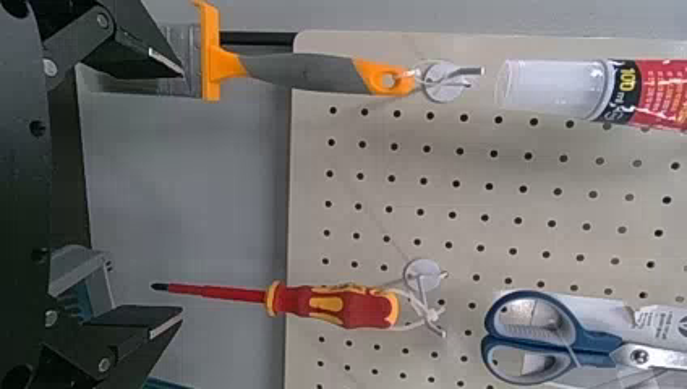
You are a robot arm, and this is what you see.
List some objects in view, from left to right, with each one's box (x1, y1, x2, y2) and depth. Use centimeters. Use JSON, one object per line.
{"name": "red yellow screwdriver", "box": [151, 280, 400, 329], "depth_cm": 25.4}
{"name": "beige pegboard", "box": [285, 31, 687, 389], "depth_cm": 31.4}
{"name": "blue handled scissors", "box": [481, 290, 687, 386], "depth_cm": 23.3}
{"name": "red white tube", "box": [496, 60, 687, 131], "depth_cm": 20.2}

